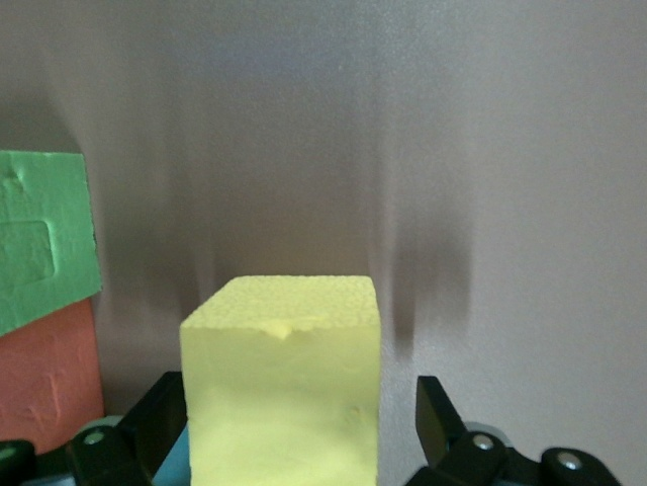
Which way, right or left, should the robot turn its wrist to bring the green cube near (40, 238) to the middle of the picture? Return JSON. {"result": "left"}
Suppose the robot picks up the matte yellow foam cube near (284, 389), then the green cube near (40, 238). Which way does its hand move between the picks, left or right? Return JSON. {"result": "left"}
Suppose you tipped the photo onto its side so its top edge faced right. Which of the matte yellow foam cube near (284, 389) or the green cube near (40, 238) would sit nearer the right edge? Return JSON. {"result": "the green cube"}
